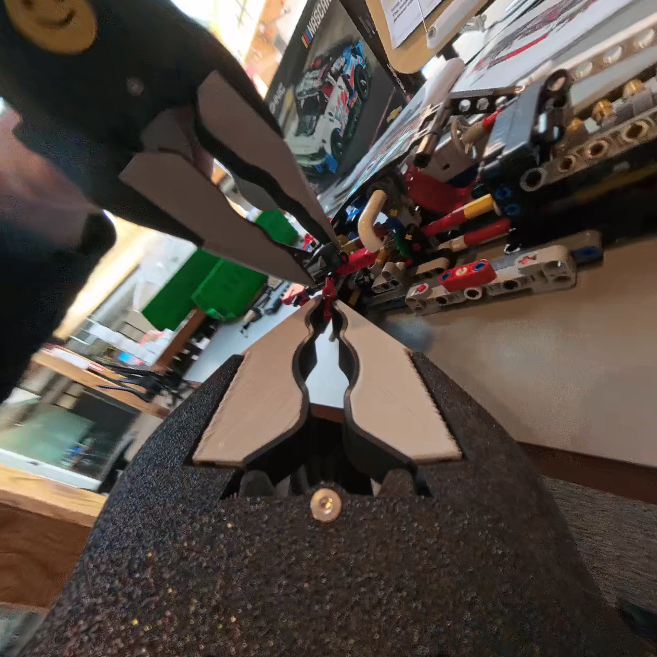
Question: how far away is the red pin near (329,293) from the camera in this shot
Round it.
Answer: 6 in

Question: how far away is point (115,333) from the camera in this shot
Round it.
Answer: 156 in

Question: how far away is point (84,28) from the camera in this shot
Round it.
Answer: 4 in

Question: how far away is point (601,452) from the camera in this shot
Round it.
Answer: 3 in

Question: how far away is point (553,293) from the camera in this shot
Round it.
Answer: 4 in

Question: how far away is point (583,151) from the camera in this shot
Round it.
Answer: 4 in

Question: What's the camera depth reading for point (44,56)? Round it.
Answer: 4 in

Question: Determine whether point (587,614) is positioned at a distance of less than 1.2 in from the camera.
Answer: no

